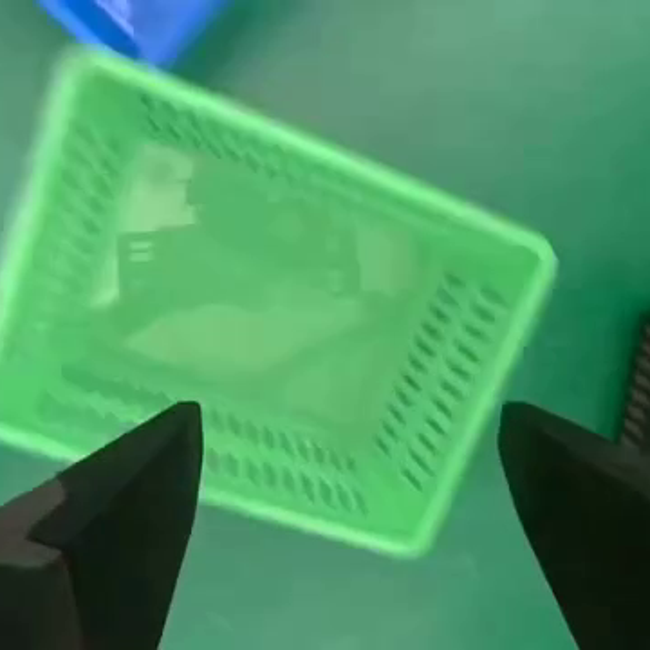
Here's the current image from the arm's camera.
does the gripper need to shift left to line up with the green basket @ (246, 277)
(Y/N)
Y

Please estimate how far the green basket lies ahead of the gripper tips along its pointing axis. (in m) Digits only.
0.123

